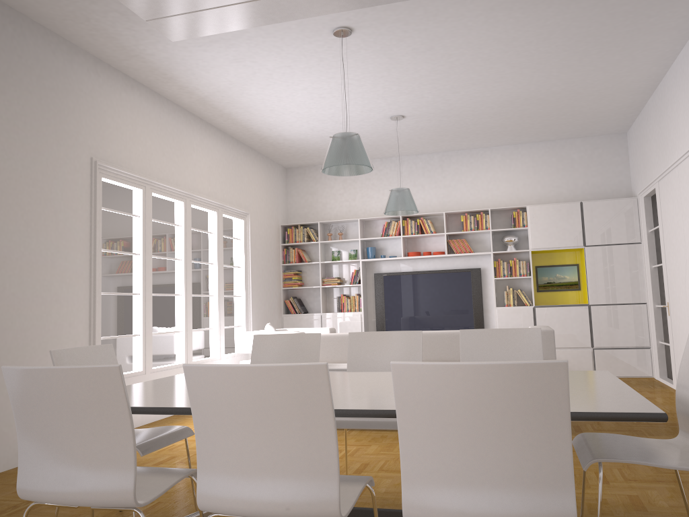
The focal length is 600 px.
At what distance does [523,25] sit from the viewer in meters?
5.26

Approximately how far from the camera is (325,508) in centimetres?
177

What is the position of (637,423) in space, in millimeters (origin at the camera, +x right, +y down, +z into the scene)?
(2530, 1534, 5152)

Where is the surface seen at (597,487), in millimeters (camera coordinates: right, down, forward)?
(1464, 1396, 3456)

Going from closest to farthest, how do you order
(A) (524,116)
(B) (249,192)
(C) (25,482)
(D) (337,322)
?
(C) (25,482) < (A) (524,116) < (B) (249,192) < (D) (337,322)

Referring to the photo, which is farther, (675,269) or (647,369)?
(647,369)

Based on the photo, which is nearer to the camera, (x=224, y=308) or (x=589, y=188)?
(x=224, y=308)

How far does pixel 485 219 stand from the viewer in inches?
351

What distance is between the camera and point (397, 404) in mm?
1705

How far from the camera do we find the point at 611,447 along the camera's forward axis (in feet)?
7.90

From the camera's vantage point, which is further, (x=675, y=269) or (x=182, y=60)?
(x=675, y=269)

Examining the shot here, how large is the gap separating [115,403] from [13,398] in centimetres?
41

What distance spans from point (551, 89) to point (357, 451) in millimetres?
4698

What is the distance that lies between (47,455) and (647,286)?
309 inches

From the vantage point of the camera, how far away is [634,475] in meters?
3.65

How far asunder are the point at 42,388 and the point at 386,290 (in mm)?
7602

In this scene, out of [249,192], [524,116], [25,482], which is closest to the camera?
[25,482]

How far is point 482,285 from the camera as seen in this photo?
357 inches

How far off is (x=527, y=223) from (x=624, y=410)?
7079 millimetres

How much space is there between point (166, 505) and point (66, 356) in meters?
1.05

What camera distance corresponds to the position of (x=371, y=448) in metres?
4.59

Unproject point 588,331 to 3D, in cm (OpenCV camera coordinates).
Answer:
(341, 119, 834)

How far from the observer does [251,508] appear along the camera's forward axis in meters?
1.80
